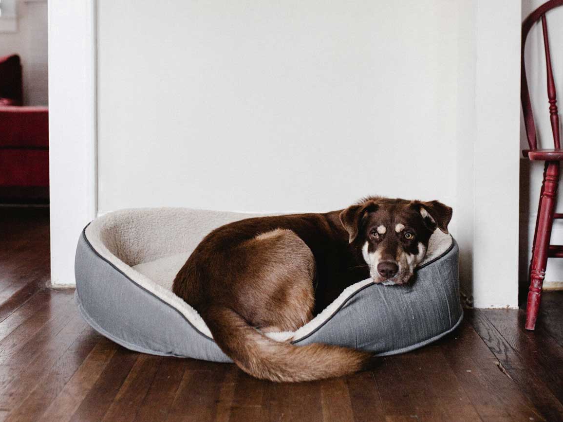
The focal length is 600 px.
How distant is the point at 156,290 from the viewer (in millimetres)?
2095

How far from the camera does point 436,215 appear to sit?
7.51 ft

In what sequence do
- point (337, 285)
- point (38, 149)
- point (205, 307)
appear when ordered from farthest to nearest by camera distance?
point (38, 149) > point (337, 285) > point (205, 307)

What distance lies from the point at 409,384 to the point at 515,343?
2.09 feet

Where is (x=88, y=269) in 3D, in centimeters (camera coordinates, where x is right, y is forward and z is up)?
(-75, 232, -23)

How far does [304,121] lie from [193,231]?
0.82 meters

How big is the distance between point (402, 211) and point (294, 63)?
3.88ft

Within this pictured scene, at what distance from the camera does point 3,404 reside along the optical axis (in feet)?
5.65

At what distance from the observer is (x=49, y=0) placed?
2954mm

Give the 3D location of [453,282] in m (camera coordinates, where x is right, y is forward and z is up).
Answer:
(0.68, 2.34, -0.28)

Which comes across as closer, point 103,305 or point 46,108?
point 103,305

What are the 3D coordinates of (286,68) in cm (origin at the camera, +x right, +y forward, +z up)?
(3, 311, 75)

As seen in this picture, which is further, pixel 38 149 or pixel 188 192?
pixel 38 149

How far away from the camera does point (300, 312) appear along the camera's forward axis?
2.12 meters

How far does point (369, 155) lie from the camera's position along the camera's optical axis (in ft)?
10.4

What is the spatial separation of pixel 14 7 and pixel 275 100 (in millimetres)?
5554

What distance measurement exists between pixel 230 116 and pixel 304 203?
607mm

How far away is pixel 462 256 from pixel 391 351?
98cm

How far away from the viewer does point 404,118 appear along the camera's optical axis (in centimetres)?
313

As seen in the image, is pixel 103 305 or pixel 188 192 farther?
pixel 188 192

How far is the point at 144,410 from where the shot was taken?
5.55 feet

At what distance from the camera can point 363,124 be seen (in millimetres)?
3141

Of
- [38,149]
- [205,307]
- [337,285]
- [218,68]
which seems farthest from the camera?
[38,149]
